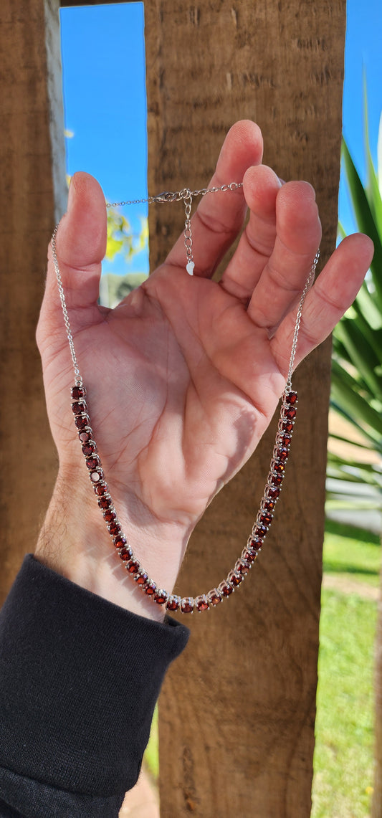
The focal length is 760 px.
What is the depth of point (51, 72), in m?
0.34
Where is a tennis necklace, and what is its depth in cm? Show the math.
Position in the image: (97, 463)
Endpoints: (169, 191), (192, 610)
Size in pixels = √((192 − 169)² + (610 − 191)²) = 420 px
Actual size ≈ 16.5 cm
Depth = focal length × actual size ÷ size in pixels = 760 × 16.5 ÷ 420 = 29.9 cm
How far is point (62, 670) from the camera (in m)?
0.28
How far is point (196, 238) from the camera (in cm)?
30.9
